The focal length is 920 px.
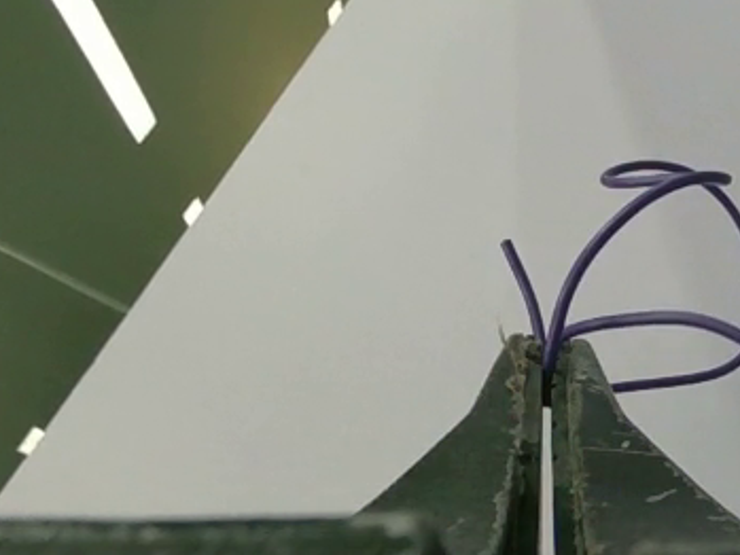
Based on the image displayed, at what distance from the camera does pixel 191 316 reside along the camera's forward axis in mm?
779

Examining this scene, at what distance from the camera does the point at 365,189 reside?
31.82 inches

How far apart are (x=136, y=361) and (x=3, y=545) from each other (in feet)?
2.463

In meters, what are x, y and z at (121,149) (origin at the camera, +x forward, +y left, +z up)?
(1.925, 0.477, 0.255)

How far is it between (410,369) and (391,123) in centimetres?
22.3

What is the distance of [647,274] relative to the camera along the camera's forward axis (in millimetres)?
777

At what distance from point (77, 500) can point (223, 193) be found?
0.867ft

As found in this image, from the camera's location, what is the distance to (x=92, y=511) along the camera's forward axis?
73.4cm

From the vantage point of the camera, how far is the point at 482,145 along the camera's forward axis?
818mm

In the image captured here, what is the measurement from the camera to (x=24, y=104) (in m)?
1.715

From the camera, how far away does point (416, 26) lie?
2.813 feet

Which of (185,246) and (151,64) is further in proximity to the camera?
(151,64)

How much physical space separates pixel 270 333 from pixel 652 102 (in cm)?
40.4

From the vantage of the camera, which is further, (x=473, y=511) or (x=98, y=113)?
(x=98, y=113)

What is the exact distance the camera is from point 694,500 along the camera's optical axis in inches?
3.14

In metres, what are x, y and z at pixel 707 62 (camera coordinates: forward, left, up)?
(0.839, -0.324, 0.209)

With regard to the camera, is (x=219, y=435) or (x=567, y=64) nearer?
(x=219, y=435)
